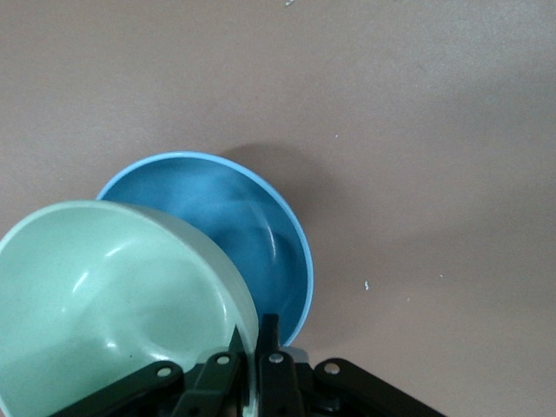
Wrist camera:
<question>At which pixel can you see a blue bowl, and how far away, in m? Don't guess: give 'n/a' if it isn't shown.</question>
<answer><226, 226>, 0.225 metres</answer>
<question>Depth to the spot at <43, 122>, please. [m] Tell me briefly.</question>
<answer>Measured from the camera, the spot at <43, 122> is 0.240 metres away.</answer>
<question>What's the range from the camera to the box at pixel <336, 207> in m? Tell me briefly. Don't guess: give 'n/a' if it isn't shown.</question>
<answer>n/a</answer>
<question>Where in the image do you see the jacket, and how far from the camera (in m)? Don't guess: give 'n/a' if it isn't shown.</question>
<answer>n/a</answer>
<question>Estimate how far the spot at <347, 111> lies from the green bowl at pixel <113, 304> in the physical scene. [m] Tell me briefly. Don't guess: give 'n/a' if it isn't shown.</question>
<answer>Straight-line distance, the green bowl at pixel <113, 304> to the spot at <347, 111>: 0.173 metres.</answer>
